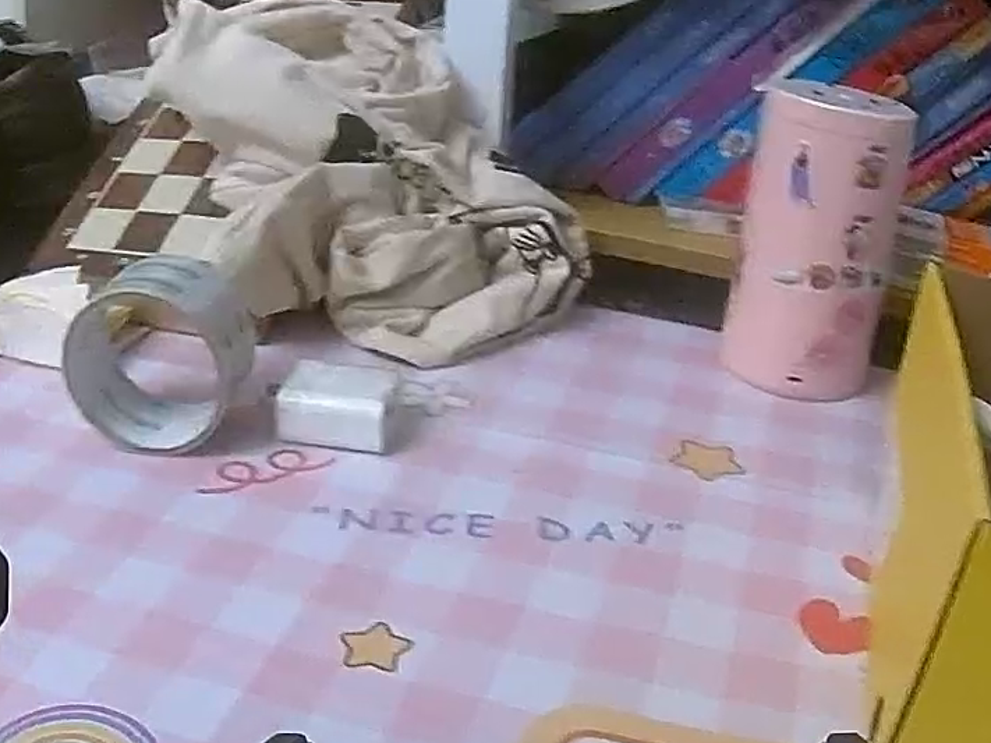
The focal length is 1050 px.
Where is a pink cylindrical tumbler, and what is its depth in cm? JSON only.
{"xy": [831, 158], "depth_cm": 48.5}
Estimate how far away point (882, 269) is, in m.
0.53
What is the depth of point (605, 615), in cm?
39.2
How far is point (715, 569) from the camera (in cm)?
42.2
